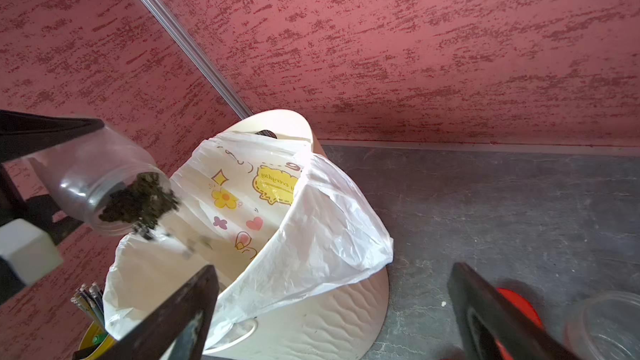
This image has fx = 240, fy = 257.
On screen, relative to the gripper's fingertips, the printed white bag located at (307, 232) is higher.
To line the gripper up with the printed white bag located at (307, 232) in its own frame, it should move 0.02 metres to the left and 0.05 metres down.
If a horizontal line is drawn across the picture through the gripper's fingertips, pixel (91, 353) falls below it.
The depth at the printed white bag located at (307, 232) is 0.19 metres.
